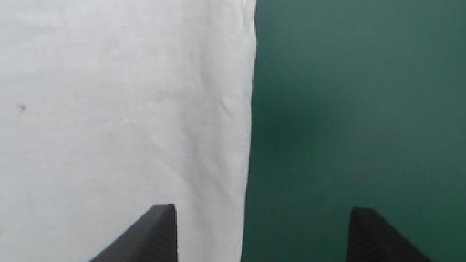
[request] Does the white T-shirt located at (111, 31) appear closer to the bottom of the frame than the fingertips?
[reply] no
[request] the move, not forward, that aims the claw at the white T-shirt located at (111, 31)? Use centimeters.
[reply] left 5.6, up 4.5
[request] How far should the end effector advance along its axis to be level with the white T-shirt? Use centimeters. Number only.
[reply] 6.6
